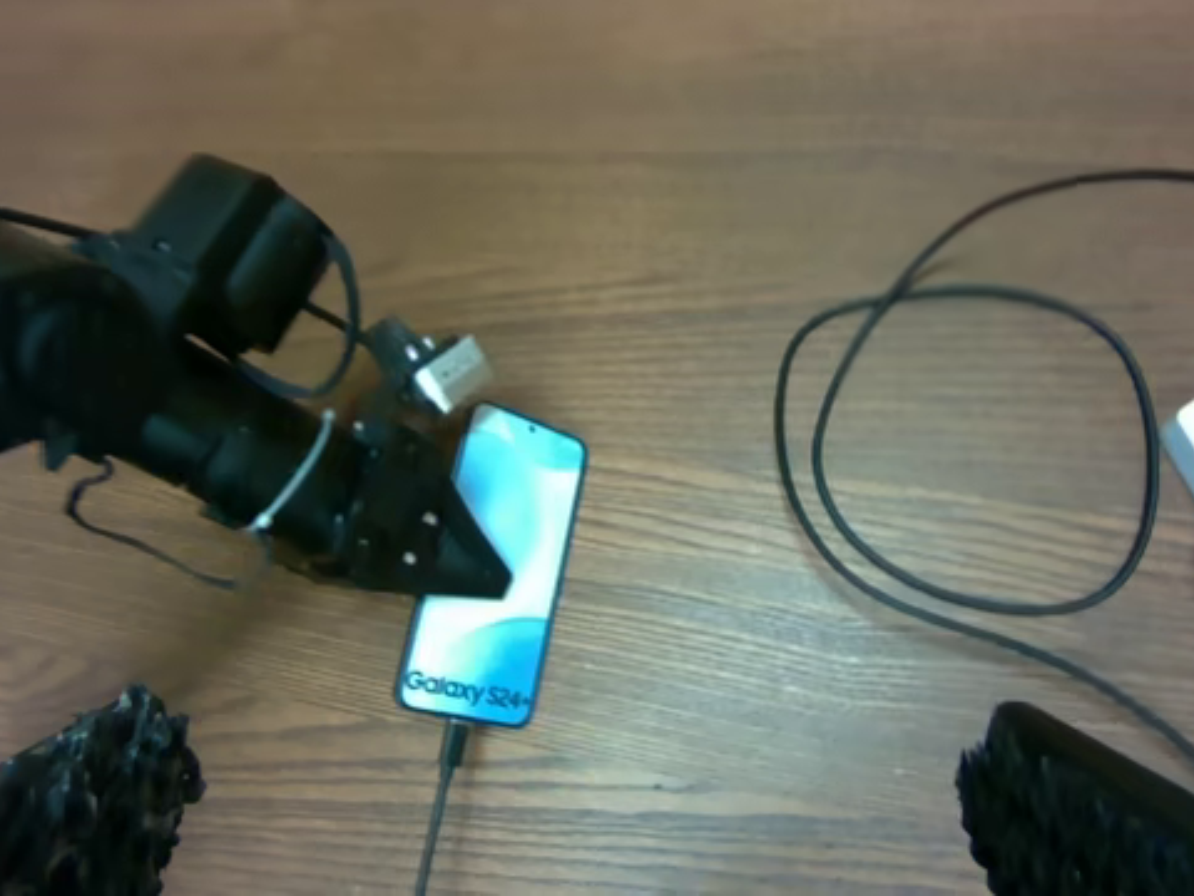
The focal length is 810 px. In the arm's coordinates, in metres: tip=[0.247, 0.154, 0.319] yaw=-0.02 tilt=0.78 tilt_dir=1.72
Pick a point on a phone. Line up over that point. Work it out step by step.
Phone: pixel (531, 511)
Going straight down, the gripper lands at: (706, 731)
Gap right in the image ≈ -0.088 m
Gap up in the image ≈ 0.112 m
Image right, in the arm's axes = (cos(yaw), sin(yaw)) = (cos(-0.02), sin(-0.02)) = (1.000, -0.020)
Image up, in the arm's axes = (-sin(yaw), cos(yaw)) = (0.020, 1.000)
Move = gap right × image right + gap up × image up = -0.088 × (1.000, -0.020) + 0.112 × (0.020, 1.000) = (-0.086, 0.114) m
New position = tip + move = (0.247, 0.154) + (-0.086, 0.114) = (0.161, 0.268) m
Distance to move = √((-0.086)² + 0.114²) = 0.143 m
Already lined up (within 0.02 m)? 0.143 ≥ 0.02, so no
